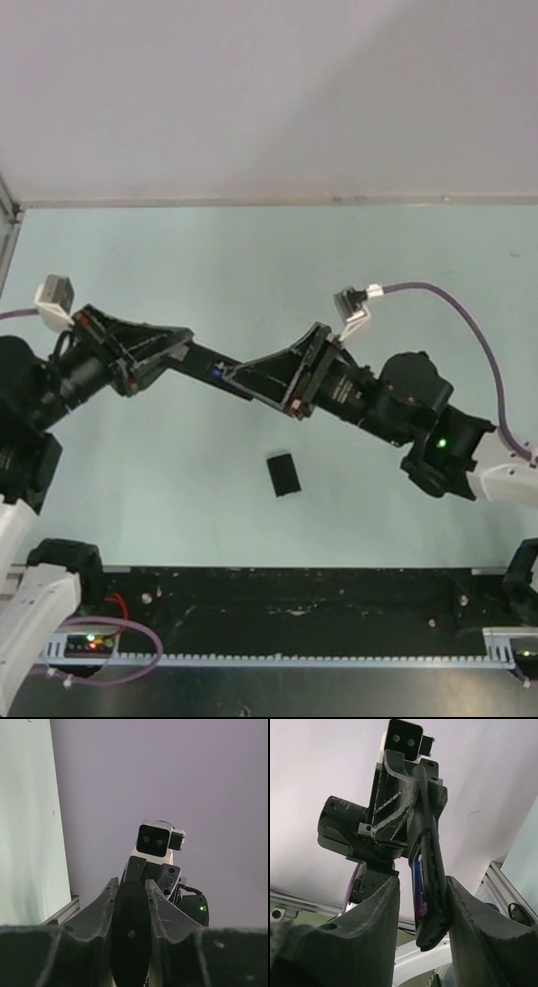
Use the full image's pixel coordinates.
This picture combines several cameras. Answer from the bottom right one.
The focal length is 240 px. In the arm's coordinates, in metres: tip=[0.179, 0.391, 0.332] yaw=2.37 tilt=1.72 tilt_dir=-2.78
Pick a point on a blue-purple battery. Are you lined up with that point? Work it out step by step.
Blue-purple battery: at (417, 887)
Where the gripper would land if lowered vertically: (422, 881)
Error right in the image ≈ 0.001 m
Error up in the image ≈ -0.011 m
Image right, in the arm's axes = (cos(yaw), sin(yaw)) = (cos(2.37), sin(2.37)) = (-0.717, 0.697)
Image up, in the arm's axes = (-sin(yaw), cos(yaw)) = (-0.697, -0.717)
Move = error right × image right + error up × image up = 0.001 × (-0.717, 0.697) + (-0.011) × (-0.697, -0.717) = (0.007, 0.009) m
New position = tip + move = (0.179, 0.391) + (0.007, 0.009) = (0.186, 0.400) m
Length of the move = √(0.007² + 0.009²) = 0.011 m
Lined up (within 0.02 m)? 0.011 < 0.02, so yes
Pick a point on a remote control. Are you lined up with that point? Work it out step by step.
Remote control: at (435, 881)
Where the gripper would land if lowered vertically: (422, 881)
Error right in the image ≈ 0.014 m
Error up in the image ≈ -0.021 m
Image right, in the arm's axes = (cos(yaw), sin(yaw)) = (cos(2.37), sin(2.37)) = (-0.717, 0.697)
Image up, in the arm's axes = (-sin(yaw), cos(yaw)) = (-0.697, -0.717)
Move = error right × image right + error up × image up = 0.014 × (-0.717, 0.697) + (-0.021) × (-0.697, -0.717) = (0.005, 0.025) m
New position = tip + move = (0.179, 0.391) + (0.005, 0.025) = (0.184, 0.416) m
Length of the move = √(0.005² + 0.025²) = 0.025 m
Lined up (within 0.02 m)? 0.025 ≥ 0.02, so no
